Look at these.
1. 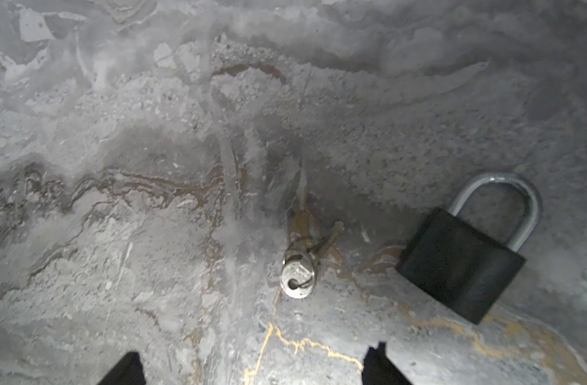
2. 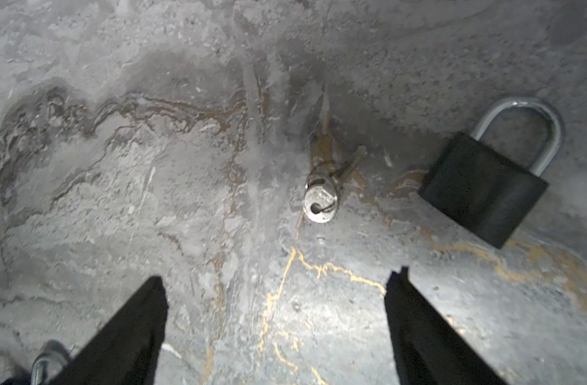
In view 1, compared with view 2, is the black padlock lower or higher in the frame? lower
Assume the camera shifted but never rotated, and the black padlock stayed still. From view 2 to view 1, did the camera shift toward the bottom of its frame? no
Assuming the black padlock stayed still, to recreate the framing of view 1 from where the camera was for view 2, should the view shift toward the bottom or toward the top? toward the top
